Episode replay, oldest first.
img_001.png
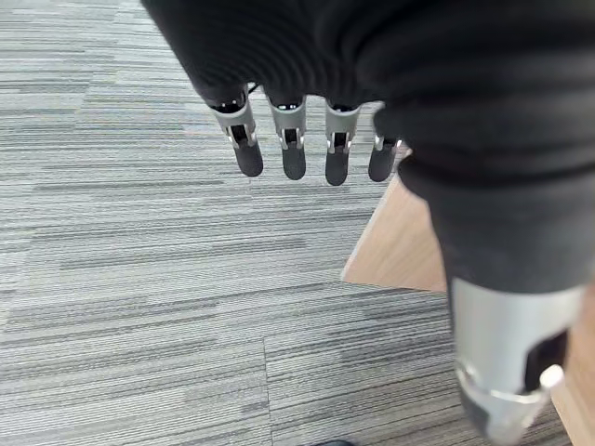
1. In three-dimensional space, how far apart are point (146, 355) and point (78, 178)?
39.1 centimeters
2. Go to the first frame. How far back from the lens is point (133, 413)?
41.5 centimeters
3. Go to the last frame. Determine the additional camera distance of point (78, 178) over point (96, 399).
17.0 centimeters
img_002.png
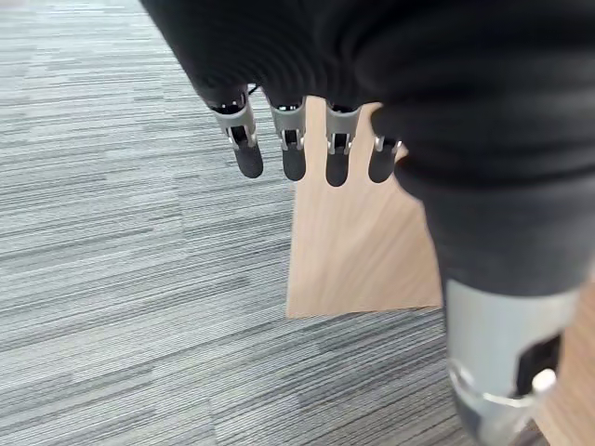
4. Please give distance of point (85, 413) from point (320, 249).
41.8 centimeters
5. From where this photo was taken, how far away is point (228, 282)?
55.3 centimeters
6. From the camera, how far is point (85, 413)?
41.9 centimeters
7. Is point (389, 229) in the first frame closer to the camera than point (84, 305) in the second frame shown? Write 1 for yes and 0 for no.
1
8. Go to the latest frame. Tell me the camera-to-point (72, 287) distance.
51.1 centimeters
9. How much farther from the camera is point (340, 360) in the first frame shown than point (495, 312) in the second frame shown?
42.4 centimeters
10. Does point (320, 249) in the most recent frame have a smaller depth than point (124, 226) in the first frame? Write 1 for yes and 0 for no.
1
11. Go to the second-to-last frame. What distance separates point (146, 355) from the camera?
45.3 centimeters
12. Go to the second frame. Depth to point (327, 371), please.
48.9 centimeters
